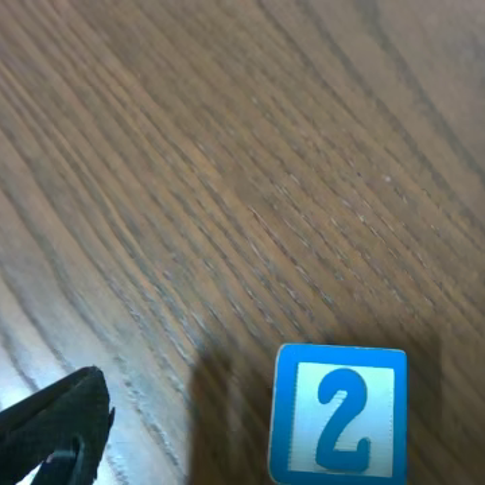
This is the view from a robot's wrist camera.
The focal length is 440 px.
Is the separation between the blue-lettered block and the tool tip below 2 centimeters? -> Yes.
